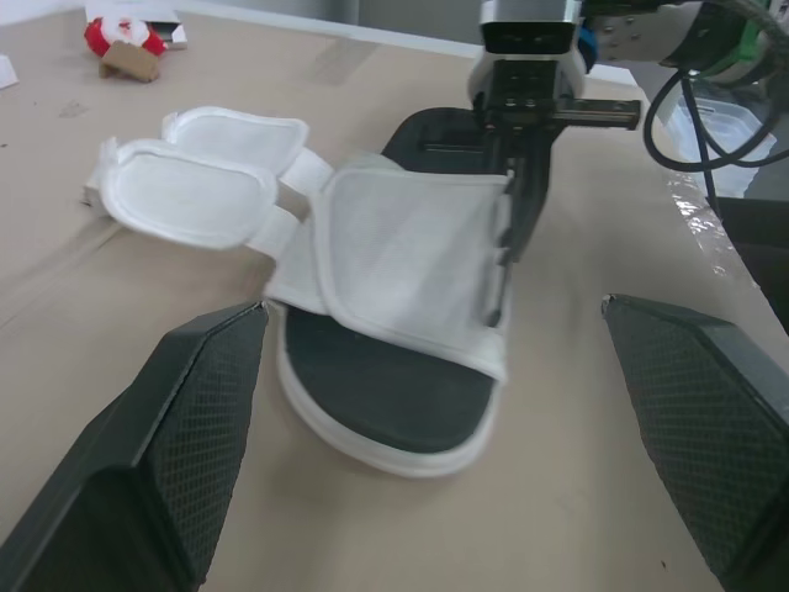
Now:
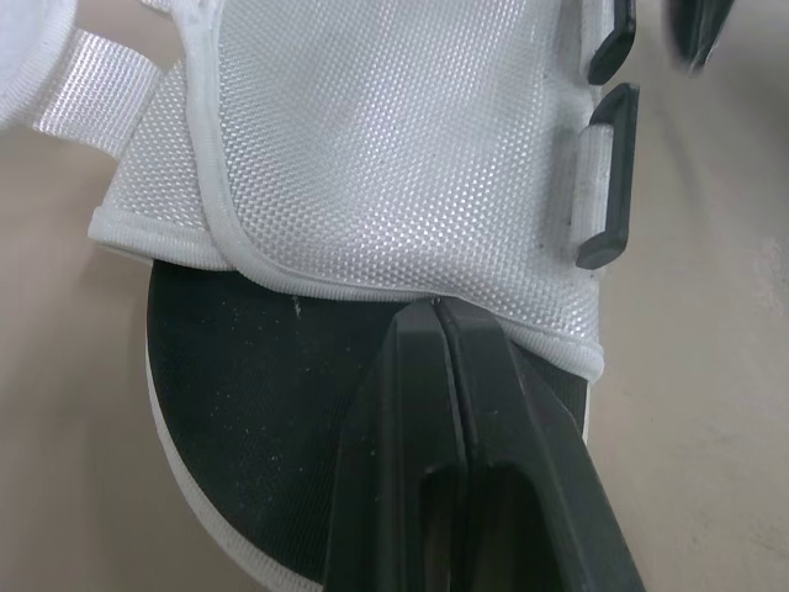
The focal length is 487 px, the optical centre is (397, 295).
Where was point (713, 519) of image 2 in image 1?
[538, 492]
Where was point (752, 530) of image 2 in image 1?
[558, 500]
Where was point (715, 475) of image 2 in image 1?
[546, 473]
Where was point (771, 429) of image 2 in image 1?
[584, 457]
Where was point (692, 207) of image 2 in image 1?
[575, 342]
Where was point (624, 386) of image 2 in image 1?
[507, 425]
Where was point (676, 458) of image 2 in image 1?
[526, 462]
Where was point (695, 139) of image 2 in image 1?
[588, 305]
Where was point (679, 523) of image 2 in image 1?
[519, 491]
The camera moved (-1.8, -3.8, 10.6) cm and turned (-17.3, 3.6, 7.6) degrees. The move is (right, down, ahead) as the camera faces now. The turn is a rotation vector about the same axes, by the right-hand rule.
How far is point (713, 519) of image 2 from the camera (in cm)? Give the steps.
In image 1: (538, 492)
Lens distortion: small
Without the rotation = (538, 492) rotated by (17.3, -3.6, -7.6) degrees = (511, 317)
Shift in x = 511 − 713 = -202 px
Pixels from centre = 511 − 397 = 114 px
Depth = (focal length × move right − pixels from centre × move ahead) / shift = (487 × (-1.8) − 114 × 10.6) / (-202) = (-876.6 − 1208.4) / (-202) = -2085 / (-202) = 10.3 cm
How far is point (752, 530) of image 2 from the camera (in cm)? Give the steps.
In image 1: (558, 500)
Lens distortion: small
Without the rotation = (558, 500) rotated by (17.3, -3.6, -7.6) degrees = (529, 322)
Shift in x = 529 − 752 = -223 px
Pixels from centre = 529 − 397 = 132 px
Depth = (focal length × move right − pixels from centre × move ahead) / shift = (487 × (-1.8) − 132 × 10.6) / (-223) = (-876.6 − 1399.2) / (-223) = -2275.8 / (-223) = 10.2 cm
